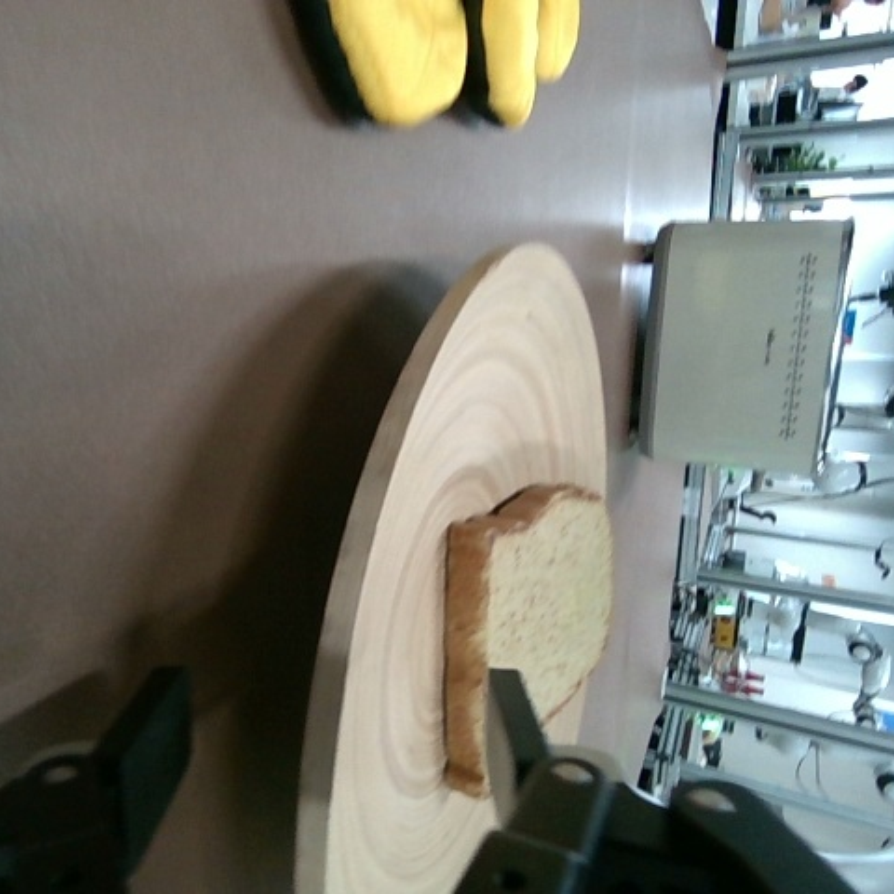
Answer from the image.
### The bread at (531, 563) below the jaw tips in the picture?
No.

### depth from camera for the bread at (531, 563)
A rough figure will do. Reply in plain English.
Maybe 31 cm.

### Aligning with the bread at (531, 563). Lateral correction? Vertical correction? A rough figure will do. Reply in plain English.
I'd say 7 cm right and 0 cm up.

